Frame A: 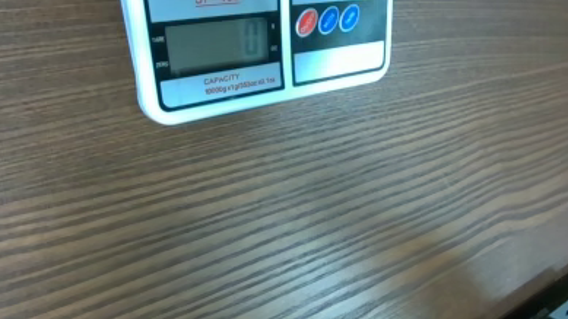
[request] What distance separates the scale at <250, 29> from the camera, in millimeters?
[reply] 226 mm
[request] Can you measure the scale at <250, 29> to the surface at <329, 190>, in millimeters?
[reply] 112 mm
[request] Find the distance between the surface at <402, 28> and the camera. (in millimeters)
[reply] 307 mm
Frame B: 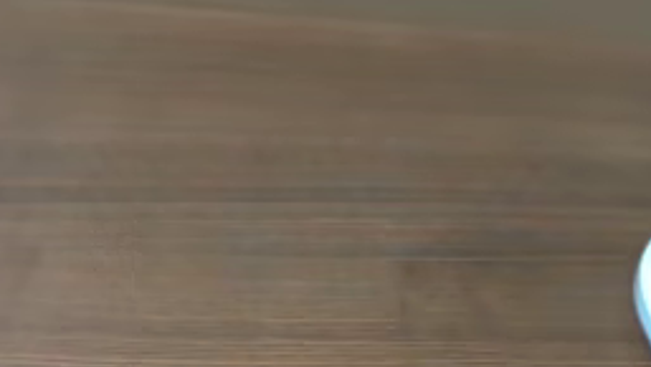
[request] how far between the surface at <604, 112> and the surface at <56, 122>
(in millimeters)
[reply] 342 mm
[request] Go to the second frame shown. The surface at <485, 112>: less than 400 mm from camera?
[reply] no
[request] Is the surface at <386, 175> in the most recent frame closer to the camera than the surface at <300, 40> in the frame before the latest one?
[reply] no
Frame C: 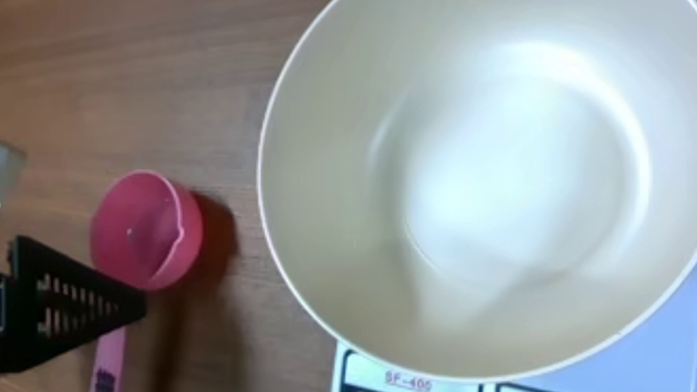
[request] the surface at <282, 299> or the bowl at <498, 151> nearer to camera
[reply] the bowl at <498, 151>
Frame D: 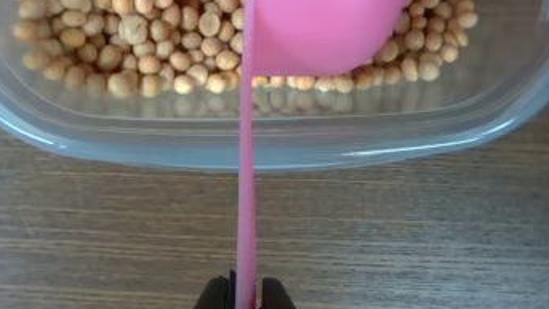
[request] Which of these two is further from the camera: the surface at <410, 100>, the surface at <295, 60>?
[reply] the surface at <410, 100>
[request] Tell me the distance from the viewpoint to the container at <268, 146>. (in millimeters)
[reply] 128 mm
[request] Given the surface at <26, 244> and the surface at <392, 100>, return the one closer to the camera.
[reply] the surface at <392, 100>
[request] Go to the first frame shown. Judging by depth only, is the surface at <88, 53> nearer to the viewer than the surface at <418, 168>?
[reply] yes
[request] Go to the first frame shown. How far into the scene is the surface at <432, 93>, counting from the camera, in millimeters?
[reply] 333 mm
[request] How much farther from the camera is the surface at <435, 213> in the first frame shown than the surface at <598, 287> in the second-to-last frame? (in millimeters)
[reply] 80 mm
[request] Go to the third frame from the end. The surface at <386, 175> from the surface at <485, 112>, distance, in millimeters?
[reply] 106 mm
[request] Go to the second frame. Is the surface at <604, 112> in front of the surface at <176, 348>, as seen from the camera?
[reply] no
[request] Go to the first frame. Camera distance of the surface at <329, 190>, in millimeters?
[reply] 292 mm
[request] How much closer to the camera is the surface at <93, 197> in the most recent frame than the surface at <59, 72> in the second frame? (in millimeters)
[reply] 305 mm
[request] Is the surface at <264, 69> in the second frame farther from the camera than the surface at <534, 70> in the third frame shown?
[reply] yes
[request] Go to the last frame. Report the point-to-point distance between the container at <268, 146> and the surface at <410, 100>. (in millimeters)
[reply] 46 mm
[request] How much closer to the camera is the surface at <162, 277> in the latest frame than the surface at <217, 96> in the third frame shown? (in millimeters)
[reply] 227 mm
